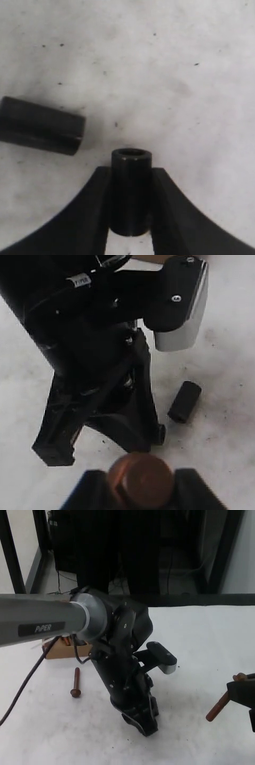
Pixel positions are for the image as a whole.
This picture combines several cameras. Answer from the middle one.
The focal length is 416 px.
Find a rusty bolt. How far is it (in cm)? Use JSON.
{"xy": [139, 483], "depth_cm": 10.6}
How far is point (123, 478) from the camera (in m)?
0.107
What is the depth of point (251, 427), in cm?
34.8
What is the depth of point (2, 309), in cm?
47.8
